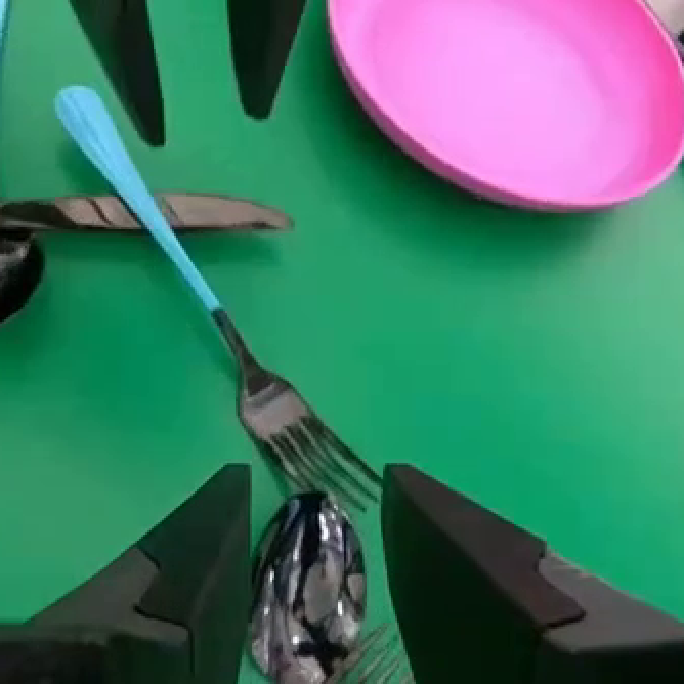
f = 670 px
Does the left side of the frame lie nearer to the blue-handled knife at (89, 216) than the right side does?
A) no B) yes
B
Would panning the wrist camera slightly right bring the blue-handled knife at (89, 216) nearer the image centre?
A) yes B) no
B
